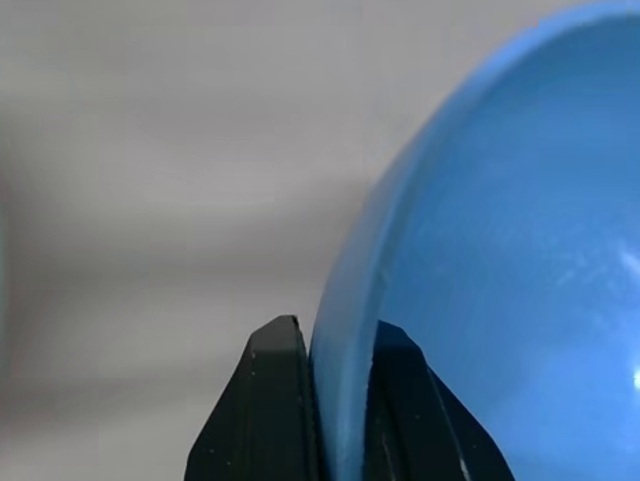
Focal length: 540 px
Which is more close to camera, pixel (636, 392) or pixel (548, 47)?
Pixel (548, 47).
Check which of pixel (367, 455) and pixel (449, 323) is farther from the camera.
Pixel (449, 323).
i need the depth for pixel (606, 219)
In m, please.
Around 0.139 m.
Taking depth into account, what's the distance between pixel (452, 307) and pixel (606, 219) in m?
Around 0.049 m.
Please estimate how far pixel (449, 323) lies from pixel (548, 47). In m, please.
Around 0.061 m.
